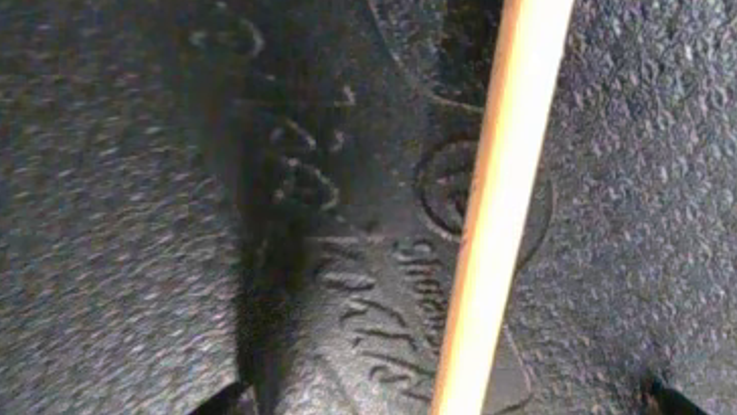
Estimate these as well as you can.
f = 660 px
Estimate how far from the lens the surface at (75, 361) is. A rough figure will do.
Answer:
10 centimetres
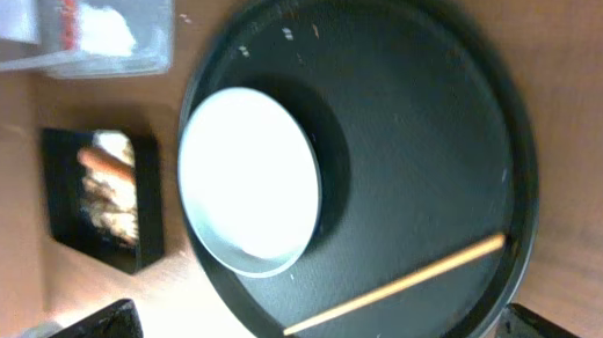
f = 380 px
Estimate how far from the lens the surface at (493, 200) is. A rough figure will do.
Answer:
26 centimetres
